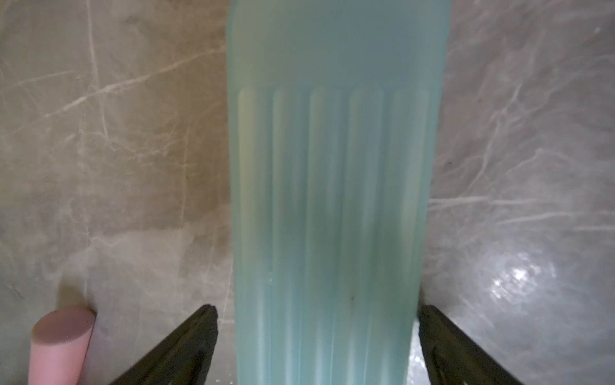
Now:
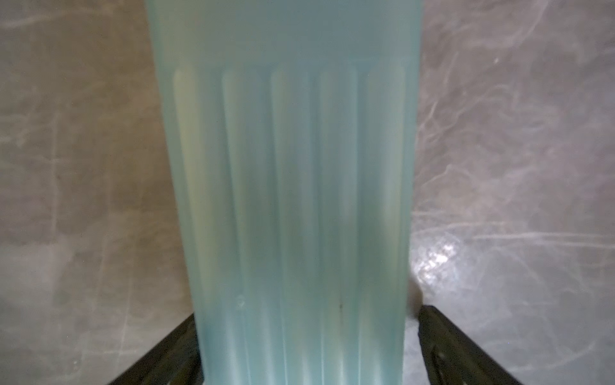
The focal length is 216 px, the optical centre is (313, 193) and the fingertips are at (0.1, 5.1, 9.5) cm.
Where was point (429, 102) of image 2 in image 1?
[511, 85]
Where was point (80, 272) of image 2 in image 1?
[197, 251]
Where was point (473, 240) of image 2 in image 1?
[571, 232]
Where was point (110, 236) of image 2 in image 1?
[219, 223]
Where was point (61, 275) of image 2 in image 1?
[184, 254]
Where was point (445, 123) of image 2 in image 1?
[532, 104]
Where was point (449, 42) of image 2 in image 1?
[534, 20]
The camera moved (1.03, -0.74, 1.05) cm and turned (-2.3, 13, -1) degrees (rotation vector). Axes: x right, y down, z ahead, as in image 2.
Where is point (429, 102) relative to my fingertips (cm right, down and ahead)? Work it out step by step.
Same point in image 1: (511, 85)
Lens distortion: small, but non-square pixels can throw off triangulation
Depth ≈ 8.1 cm
Right of the camera ≈ 4.3 cm
Down from the camera ≈ -3.2 cm
From the fingertips = (right, down, depth) − fingertips = (4.3, -3.2, 8.1) − (0.1, 5.1, 9.5) = (4.2, -8.3, -1.4) cm
If I closed now, would that point be between the fingertips? no
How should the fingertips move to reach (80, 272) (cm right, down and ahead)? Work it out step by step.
Same point in image 1: (197, 251)
Lens distortion: small
Without the rotation = (197, 251) rotated by (2.3, -13, 1) degrees = (124, 248)
Disparity in x = 124 − 80 = 44 px
Pixels from centre = 124 − 313 = -189 px
Depth = (focal length × move right − pixels from centre × move ahead) / disparity = (216 × 1.03 − (-189) × 1.05) / 44 = (222.48 − (-198.45)) / 44 = 420.93 / 44 = 9.6 cm
Right of the camera ≈ -10.4 cm
Down from the camera ≈ 3.2 cm
From the fingertips = (right, down, depth) − fingertips = (-10.4, 3.2, 9.6) − (0.1, 5.1, 9.5) = (-10.5, -1.9, 0.1) cm
If I closed now, would that point be between the fingertips? no
